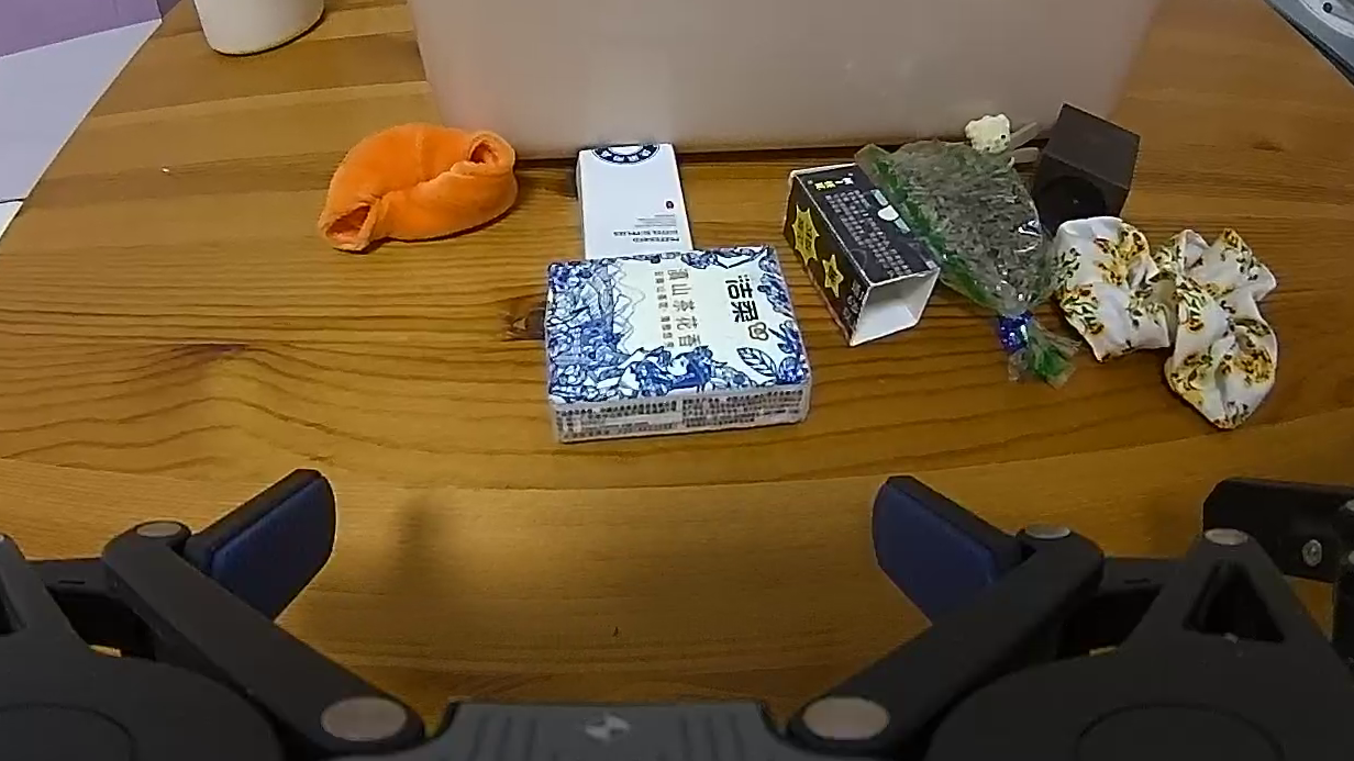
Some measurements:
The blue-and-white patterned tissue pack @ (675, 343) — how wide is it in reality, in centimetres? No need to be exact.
Approximately 6cm.

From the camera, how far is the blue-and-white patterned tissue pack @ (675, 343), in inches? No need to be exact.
Its depth is about 8in.

